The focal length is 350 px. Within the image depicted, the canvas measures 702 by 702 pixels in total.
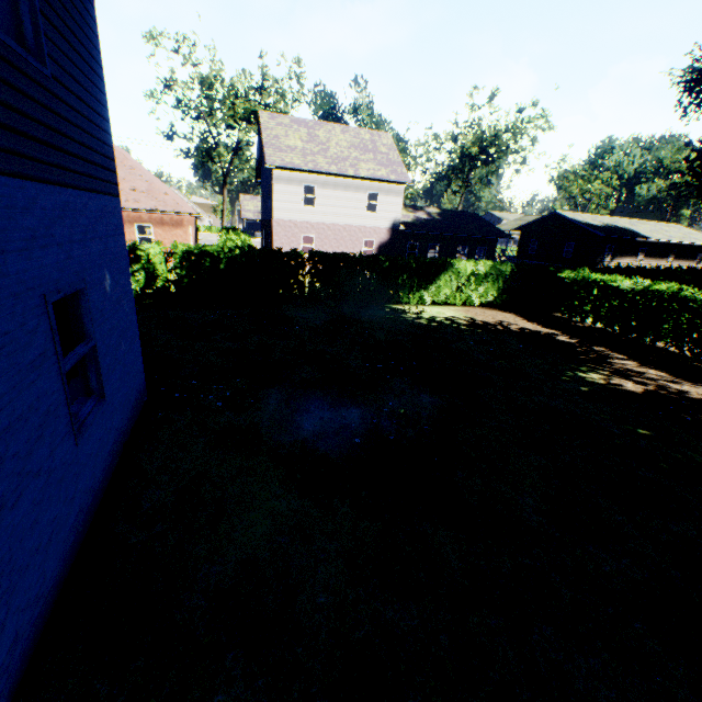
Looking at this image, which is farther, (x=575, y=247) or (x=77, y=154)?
(x=575, y=247)

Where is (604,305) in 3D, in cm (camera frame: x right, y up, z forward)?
(1021, 183, 1411)

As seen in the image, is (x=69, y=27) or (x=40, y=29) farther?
(x=69, y=27)

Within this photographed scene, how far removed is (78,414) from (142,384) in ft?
7.58

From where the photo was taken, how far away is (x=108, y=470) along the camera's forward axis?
4.53 meters

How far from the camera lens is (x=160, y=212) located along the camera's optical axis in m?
23.1

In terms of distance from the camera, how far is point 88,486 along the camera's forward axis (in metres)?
3.91

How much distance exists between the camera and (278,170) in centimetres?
2464

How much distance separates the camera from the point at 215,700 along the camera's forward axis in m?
2.57

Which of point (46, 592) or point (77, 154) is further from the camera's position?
point (77, 154)

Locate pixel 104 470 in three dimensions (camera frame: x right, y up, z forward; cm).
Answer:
(-310, -150, 442)

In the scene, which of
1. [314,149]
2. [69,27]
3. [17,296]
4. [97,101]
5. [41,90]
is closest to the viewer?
[17,296]

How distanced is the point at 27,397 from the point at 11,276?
3.14 ft

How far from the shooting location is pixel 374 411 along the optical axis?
672 cm

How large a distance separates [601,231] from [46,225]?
43268 millimetres

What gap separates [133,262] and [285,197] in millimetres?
15266

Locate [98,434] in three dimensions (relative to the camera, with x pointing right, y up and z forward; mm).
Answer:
(-3064, -1017, 4254)

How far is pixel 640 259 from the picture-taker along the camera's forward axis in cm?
4078

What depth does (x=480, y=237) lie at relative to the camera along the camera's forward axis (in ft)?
103

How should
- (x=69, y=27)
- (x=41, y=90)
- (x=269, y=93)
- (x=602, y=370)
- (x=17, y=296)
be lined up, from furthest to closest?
(x=269, y=93)
(x=602, y=370)
(x=69, y=27)
(x=41, y=90)
(x=17, y=296)

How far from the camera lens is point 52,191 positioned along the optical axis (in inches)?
133

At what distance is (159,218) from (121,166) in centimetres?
509

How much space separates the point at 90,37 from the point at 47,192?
292cm
